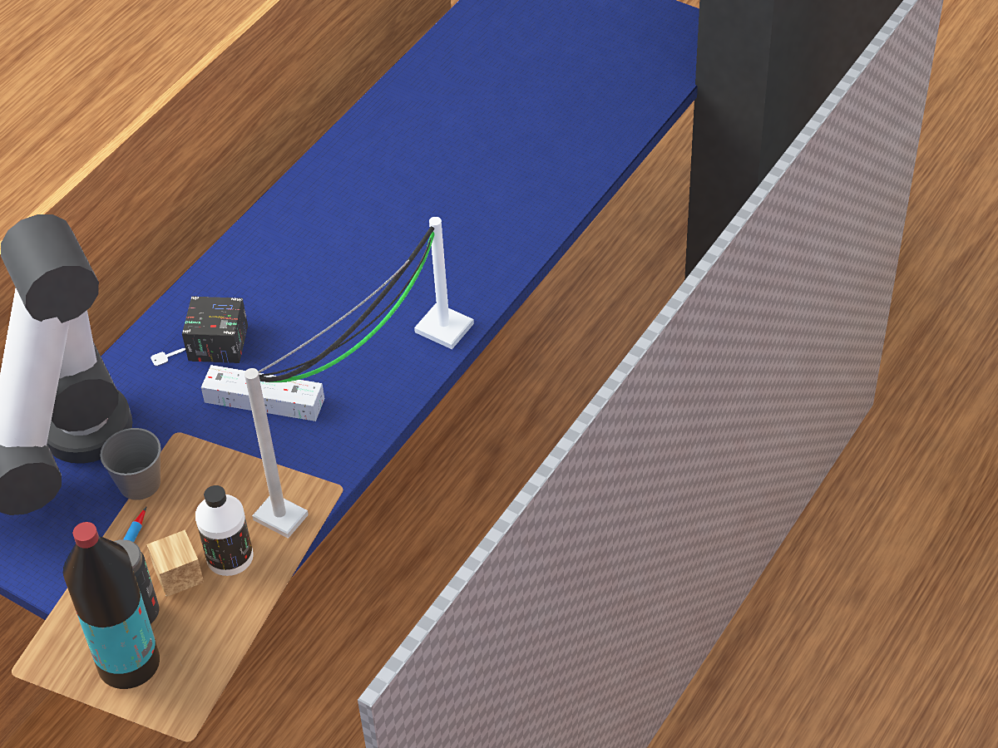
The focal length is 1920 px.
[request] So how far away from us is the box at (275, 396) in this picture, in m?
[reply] Approximately 2.97m.
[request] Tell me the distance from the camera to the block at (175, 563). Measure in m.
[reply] 2.74m or so.
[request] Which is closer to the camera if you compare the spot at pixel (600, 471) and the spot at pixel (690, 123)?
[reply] The spot at pixel (600, 471) is in front.
